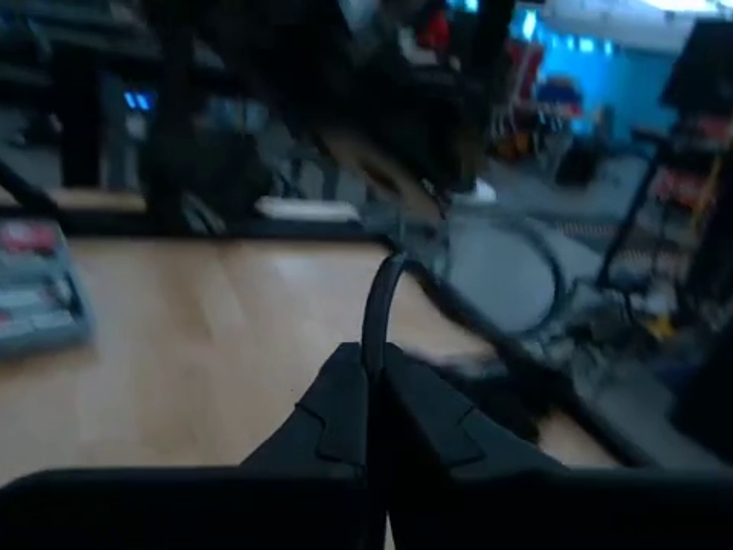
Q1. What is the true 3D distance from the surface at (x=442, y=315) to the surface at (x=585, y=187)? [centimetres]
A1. 518.5 centimetres.

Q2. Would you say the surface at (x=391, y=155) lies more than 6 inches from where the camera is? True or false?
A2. True.

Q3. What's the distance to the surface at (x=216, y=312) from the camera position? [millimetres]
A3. 567 millimetres.

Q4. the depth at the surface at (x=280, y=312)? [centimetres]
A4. 60.4 centimetres.

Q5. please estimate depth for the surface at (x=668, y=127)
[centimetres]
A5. 272.6 centimetres.

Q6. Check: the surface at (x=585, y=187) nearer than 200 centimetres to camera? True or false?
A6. False.

